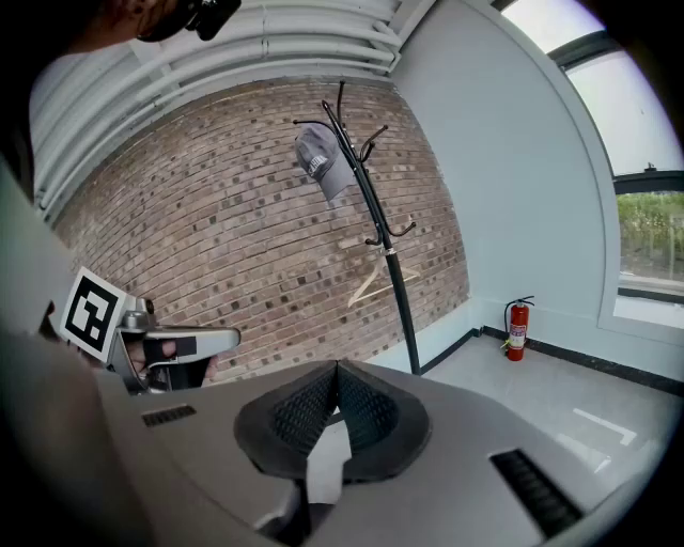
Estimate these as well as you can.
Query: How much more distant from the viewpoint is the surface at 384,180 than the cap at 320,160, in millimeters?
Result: Around 547 millimeters.
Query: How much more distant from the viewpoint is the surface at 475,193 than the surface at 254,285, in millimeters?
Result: Around 132 millimeters.
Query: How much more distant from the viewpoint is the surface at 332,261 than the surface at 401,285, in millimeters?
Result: Around 227 millimeters.
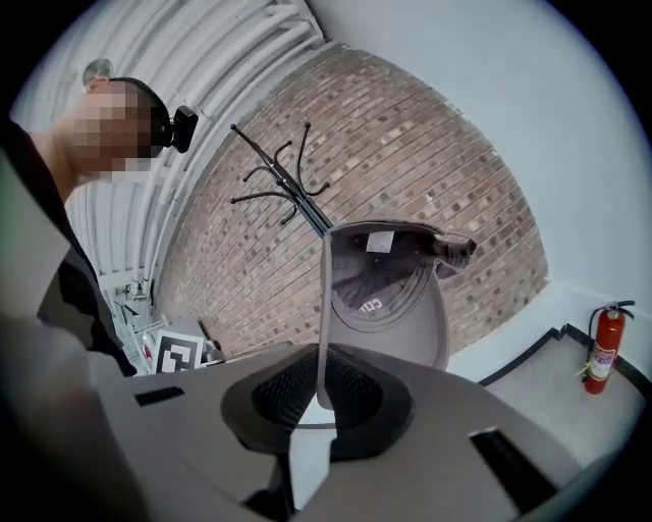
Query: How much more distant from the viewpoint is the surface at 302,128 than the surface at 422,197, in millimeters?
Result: Around 150 millimeters.
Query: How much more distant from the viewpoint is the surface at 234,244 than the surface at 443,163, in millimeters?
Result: Around 492 millimeters.
